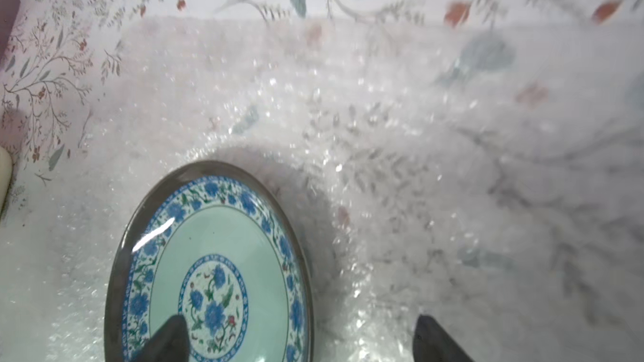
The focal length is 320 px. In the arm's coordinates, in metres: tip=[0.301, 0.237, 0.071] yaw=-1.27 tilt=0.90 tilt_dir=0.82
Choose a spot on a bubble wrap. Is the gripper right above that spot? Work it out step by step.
Bubble wrap: at (477, 204)
Going straight down, the gripper lands at: (373, 310)
Error right in the picture ≈ 0.047 m
Error up in the picture ≈ 0.041 m
Picture right, in the arm's axes = (cos(yaw), sin(yaw)) = (cos(-1.27), sin(-1.27)) = (0.296, -0.955)
Picture up, in the arm's axes = (-sin(yaw), cos(yaw)) = (0.955, 0.296)
Move = error right × picture right + error up × picture up = 0.047 × (0.296, -0.955) + 0.041 × (0.955, 0.296) = (0.053, -0.033) m
Target = tip + move = (0.301, 0.237) + (0.053, -0.033) = (0.354, 0.204) m
Distance to move = √(0.053² + (-0.033)²) = 0.062 m
Lined up (within 0.02 m)? 0.062 ≥ 0.02, so no
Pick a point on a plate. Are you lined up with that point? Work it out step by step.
Plate: at (210, 261)
Going straight down, the gripper lands at: (373, 310)
Error right in the picture ≈ -0.095 m
Error up in the picture ≈ 0.018 m
Picture right, in the arm's axes = (cos(yaw), sin(yaw)) = (cos(-1.27), sin(-1.27)) = (0.296, -0.955)
Picture up, in the arm's axes = (-sin(yaw), cos(yaw)) = (0.955, 0.296)
Move = error right × picture right + error up × picture up = -0.095 × (0.296, -0.955) + 0.018 × (0.955, 0.296) = (-0.011, 0.096) m
Target = tip + move = (0.301, 0.237) + (-0.011, 0.096) = (0.290, 0.333) m
Distance to move = √((-0.011)² + 0.096²) = 0.097 m
Lined up (within 0.02 m)? 0.097 ≥ 0.02, so no
